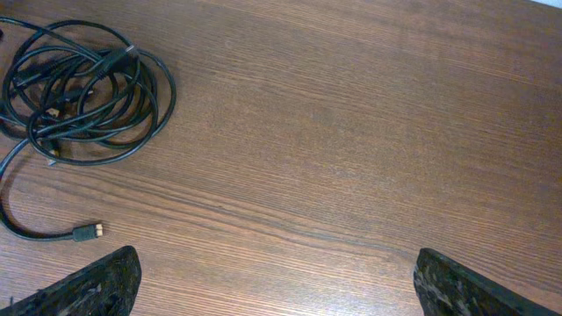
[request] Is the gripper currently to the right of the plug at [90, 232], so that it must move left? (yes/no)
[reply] yes
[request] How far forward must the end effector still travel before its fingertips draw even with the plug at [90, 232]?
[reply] About 6.1 in along the axis.
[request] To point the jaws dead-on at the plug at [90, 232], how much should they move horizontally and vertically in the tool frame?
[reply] The gripper should go 7.5 in to the left and 4.6 in down.
